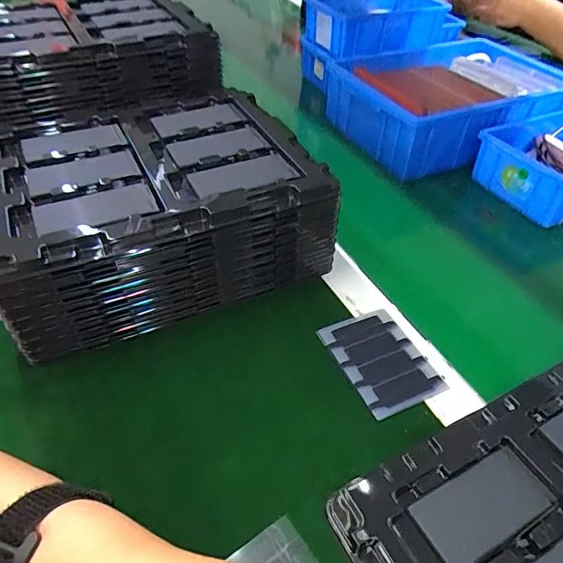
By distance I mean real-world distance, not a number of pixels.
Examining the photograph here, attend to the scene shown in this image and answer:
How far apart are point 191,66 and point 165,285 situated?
0.293 m

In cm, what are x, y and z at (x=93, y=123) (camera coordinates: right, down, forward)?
(-18.2, -15.2, 45.3)

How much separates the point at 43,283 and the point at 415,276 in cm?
55.1

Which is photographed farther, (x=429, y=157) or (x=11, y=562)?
(x=429, y=157)

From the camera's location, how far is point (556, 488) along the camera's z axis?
289 millimetres

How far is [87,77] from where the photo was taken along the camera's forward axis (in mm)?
486

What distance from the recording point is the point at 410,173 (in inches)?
23.45

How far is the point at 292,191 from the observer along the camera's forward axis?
381 mm

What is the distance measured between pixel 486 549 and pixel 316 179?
11.30 inches

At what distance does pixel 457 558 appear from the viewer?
25.8cm

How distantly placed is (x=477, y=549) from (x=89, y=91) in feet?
1.741

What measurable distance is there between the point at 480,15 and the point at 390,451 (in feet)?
3.153

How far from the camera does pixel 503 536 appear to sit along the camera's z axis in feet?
0.876

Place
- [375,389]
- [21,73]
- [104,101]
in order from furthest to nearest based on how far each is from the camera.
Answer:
[104,101] > [21,73] > [375,389]

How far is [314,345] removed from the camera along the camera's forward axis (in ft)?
1.251

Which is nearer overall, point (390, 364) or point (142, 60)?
point (390, 364)

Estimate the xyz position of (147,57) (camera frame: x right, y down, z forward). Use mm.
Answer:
(-143, -239, 504)

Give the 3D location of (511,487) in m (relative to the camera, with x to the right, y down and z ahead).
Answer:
(0.147, 0.132, 0.289)

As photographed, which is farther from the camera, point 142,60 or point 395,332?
point 142,60

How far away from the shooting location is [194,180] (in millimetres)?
401

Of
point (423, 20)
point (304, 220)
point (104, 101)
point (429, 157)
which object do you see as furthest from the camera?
point (423, 20)

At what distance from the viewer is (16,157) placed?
0.410 meters

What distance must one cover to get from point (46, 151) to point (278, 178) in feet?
0.702
